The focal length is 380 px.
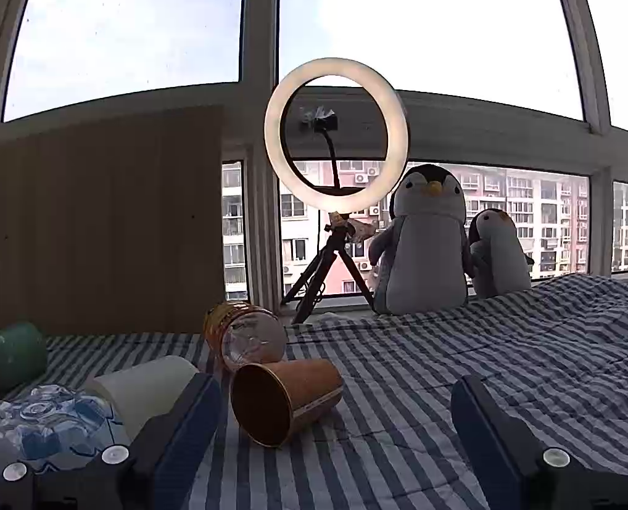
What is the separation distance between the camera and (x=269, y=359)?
1.403 ft

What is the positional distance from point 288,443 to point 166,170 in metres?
0.505

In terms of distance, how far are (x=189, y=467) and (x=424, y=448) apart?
240 mm

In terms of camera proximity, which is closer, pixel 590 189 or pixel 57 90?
pixel 57 90

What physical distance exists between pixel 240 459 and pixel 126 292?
1.442 feet

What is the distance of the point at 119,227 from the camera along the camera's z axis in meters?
0.603

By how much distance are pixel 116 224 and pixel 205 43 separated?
0.397 m

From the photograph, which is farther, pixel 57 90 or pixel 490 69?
pixel 490 69

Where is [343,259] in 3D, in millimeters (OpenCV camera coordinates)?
(51, 8, 661)

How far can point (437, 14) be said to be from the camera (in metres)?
0.731

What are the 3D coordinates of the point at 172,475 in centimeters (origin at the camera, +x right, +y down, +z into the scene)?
(-3.2, 4.8, 7.0)

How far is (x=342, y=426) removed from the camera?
12.22 inches

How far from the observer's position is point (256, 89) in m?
0.668

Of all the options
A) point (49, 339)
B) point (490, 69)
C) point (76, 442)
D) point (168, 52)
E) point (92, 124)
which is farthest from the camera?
point (490, 69)

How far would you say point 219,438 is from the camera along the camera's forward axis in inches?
11.56

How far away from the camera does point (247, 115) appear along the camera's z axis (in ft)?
2.171

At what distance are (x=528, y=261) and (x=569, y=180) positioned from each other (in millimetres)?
299

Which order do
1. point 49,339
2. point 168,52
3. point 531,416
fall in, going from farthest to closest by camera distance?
1. point 168,52
2. point 49,339
3. point 531,416

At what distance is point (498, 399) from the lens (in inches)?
12.70

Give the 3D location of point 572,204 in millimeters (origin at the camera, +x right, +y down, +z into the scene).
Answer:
(695, -147, 854)

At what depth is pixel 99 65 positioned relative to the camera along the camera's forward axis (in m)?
0.637

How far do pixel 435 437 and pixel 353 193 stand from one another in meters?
0.406

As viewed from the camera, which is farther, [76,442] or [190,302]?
[190,302]
